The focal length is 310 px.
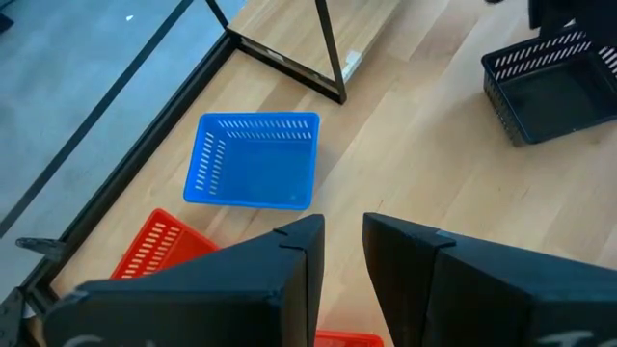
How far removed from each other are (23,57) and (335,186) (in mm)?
2494

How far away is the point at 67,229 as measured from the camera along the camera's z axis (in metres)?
0.439

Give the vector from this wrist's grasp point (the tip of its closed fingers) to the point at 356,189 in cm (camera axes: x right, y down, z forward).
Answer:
(4.6, -0.3, 26.7)

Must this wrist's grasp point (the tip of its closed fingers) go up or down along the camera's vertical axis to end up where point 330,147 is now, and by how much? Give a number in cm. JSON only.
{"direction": "up", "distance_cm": 5.5}

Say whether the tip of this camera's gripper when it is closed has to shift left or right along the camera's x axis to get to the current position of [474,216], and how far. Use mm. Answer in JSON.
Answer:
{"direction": "right", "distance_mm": 171}

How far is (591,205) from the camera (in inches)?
12.61

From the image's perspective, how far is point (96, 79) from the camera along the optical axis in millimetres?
1729

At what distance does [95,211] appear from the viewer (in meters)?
0.437

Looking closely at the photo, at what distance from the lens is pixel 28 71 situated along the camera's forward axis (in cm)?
187.3

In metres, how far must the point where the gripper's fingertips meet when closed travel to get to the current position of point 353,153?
0.288

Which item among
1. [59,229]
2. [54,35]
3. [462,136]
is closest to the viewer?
[462,136]

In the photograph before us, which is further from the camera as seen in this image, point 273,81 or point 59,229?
point 59,229

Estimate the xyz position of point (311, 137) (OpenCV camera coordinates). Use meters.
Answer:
(0.002, -0.047, 0.385)

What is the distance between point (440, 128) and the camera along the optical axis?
37.6 cm

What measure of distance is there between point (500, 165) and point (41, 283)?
2.001 ft

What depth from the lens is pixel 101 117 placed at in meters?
1.637

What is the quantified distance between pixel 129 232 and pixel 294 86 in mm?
306

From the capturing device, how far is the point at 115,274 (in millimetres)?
361

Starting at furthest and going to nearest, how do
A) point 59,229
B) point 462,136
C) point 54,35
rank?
1. point 54,35
2. point 59,229
3. point 462,136

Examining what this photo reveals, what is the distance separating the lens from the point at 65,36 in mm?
1897

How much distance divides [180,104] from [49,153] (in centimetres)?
169.9

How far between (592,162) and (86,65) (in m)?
2.250

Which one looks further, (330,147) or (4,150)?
(4,150)

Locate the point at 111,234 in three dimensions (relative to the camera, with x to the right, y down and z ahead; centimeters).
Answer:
(-27.9, 8.3, 43.4)

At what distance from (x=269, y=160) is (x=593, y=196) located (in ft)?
1.194

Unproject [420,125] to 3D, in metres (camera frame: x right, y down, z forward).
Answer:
(0.136, -0.061, 0.382)
